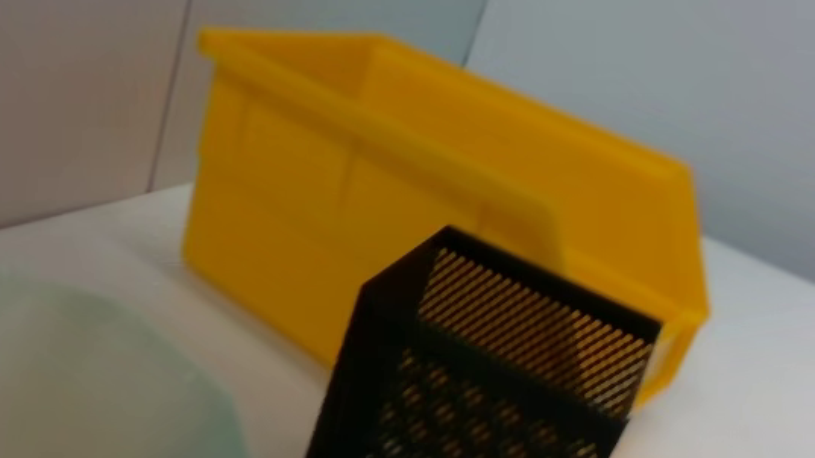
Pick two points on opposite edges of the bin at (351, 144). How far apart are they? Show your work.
Physical size ≈ 22.9 cm
Opposite edges: (197, 181), (699, 242)
Apparent size = √((699 − 197)² + (242 − 181)²) = 506 px
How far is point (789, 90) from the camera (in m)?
0.776
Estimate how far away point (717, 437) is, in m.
0.451
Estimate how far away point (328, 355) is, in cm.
40.7
